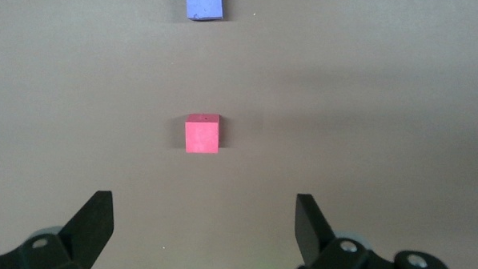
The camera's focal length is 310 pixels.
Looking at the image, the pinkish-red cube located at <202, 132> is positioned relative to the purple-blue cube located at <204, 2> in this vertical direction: down.
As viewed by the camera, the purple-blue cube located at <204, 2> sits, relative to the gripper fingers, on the left.
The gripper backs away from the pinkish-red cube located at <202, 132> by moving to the right.
